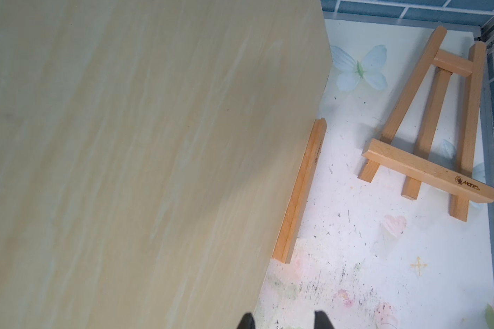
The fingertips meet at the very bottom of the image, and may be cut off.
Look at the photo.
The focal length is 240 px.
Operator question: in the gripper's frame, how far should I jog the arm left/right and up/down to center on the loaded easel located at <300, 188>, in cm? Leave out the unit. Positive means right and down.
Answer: [2.7, 5.6]
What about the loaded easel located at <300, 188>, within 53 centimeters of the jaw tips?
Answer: Yes.
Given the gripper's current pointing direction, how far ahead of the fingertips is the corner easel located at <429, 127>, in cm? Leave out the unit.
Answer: 33.1
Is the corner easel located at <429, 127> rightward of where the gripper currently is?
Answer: Yes.
